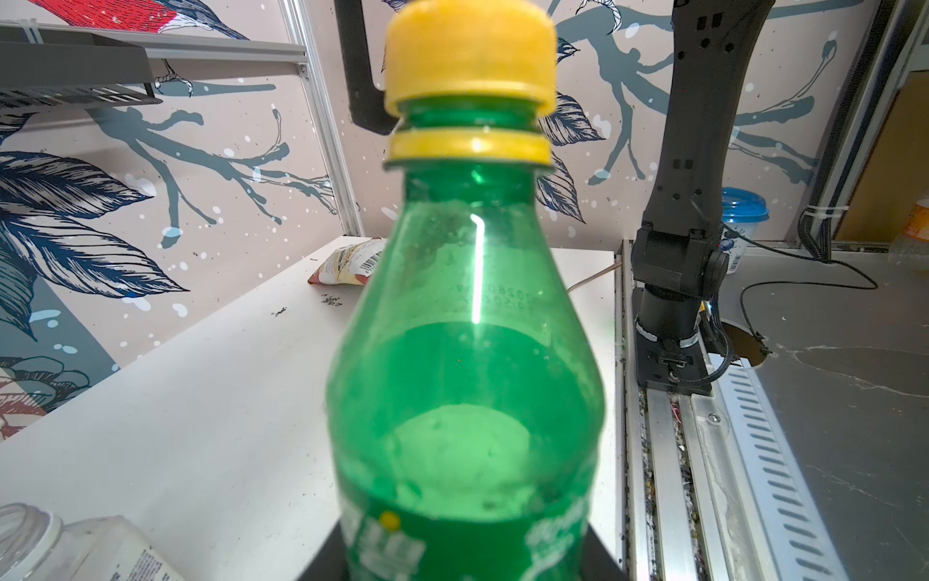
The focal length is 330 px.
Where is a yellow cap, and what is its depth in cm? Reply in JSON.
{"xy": [462, 47], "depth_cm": 5.7}
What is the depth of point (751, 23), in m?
0.24
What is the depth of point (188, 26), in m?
0.59
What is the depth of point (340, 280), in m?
0.57
